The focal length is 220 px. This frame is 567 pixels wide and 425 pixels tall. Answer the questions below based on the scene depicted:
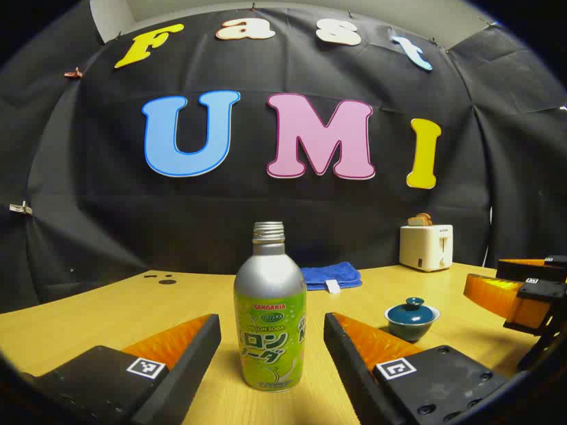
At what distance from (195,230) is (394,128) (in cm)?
74.8

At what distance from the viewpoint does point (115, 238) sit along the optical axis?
0.566 m

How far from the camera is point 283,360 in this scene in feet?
0.498

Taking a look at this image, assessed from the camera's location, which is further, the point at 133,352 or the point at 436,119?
the point at 436,119

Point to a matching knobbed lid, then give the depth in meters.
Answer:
[412,318], 0.217 meters

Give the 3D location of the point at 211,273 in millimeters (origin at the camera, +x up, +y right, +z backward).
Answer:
(-215, -223, -644)

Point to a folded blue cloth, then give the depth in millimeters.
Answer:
[330, 275], 590 millimeters

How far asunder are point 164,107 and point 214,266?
1.937 feet

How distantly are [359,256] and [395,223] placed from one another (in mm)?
179

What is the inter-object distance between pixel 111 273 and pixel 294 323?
0.721 m

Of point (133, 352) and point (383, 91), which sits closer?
point (133, 352)

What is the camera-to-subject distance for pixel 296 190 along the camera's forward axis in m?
0.635

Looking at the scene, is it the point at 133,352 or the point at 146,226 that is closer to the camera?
the point at 133,352

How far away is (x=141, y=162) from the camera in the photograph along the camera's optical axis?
0.557 meters

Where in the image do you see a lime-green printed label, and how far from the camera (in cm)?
(271, 321), 15.4 cm

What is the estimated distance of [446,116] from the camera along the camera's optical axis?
65.5 centimetres

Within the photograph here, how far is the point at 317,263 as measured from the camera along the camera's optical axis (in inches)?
26.39

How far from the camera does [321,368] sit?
19.8 centimetres

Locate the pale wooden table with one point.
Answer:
[60,321]

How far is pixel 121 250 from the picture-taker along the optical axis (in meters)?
0.575

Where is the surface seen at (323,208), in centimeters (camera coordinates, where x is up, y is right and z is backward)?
(1.3, 11.7, -65.4)
